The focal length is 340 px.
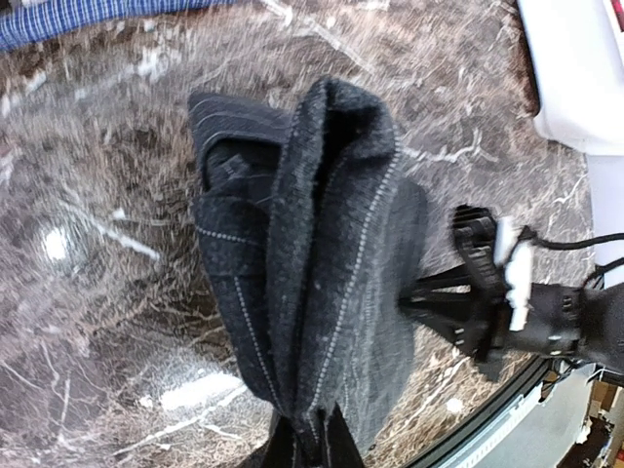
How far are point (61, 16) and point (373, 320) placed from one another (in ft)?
1.088

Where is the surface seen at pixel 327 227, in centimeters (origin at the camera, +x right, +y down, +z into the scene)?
(0.6, -0.2, 8.3)

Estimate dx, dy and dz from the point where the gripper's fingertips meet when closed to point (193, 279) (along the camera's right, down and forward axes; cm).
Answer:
(-8.1, -2.3, 13.5)

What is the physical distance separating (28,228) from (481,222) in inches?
11.53

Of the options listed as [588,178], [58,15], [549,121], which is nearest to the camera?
[58,15]

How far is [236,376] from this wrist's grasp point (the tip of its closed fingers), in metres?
0.170

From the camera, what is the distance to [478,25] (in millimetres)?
342

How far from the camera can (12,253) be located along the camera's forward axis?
0.568 ft

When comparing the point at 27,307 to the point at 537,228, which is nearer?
the point at 27,307

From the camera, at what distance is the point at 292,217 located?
0.262ft

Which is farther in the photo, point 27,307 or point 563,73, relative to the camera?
point 563,73

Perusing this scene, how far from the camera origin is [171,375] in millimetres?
223

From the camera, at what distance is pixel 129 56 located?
19.8cm

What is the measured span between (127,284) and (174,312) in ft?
0.129

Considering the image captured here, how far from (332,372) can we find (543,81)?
509 mm

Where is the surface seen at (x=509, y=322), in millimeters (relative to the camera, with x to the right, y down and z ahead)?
(145, 61, 200)

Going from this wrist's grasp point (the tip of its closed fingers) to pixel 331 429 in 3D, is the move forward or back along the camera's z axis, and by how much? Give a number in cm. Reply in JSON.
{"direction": "back", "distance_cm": 2.0}

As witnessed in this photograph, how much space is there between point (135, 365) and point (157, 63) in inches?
8.71

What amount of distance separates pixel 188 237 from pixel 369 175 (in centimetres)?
17.3

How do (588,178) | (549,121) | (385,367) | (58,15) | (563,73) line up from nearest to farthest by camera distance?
1. (58,15)
2. (385,367)
3. (563,73)
4. (549,121)
5. (588,178)

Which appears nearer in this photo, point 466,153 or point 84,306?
point 84,306

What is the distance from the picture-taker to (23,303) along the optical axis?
17.7 centimetres

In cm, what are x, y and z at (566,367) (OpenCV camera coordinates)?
(50.5, 25.3, 46.8)

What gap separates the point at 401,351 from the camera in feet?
0.945

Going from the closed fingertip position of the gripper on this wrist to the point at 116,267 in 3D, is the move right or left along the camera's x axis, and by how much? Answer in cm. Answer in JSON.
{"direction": "left", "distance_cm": 13.1}

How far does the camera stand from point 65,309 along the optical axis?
0.191 meters

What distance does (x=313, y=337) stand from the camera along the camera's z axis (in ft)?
0.255
